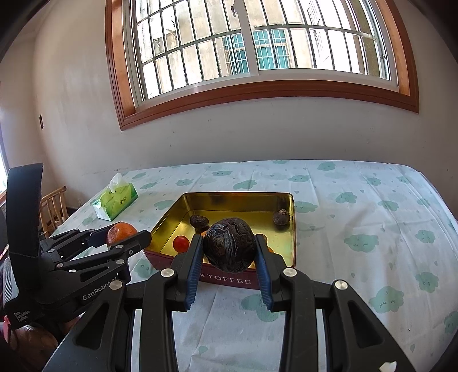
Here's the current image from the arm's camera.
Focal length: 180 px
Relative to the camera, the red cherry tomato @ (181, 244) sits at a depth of 291 mm.
